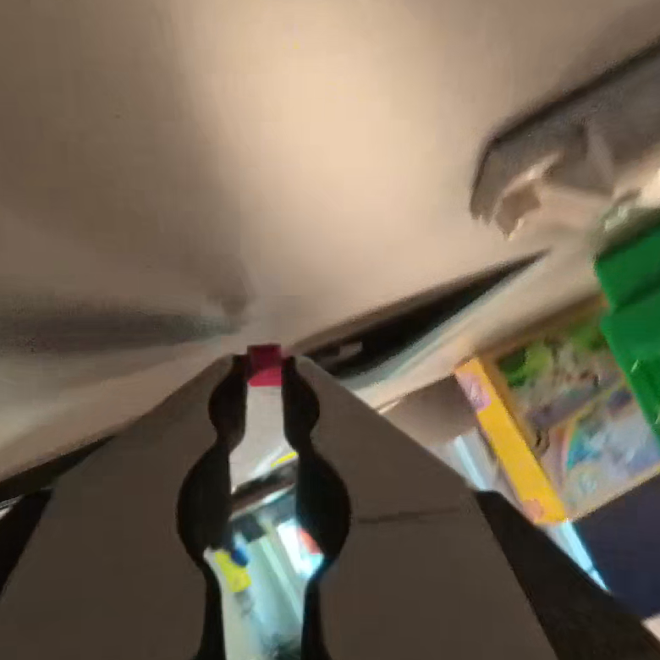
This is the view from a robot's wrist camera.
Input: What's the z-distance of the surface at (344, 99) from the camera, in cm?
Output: 8.5 centimeters
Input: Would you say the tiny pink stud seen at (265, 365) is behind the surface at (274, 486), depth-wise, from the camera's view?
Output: No
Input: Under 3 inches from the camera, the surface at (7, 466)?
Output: No
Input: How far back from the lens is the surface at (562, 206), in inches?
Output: 5.5 inches
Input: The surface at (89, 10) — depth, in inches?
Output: 2.1 inches
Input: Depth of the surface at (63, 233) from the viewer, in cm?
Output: 7.8 centimeters
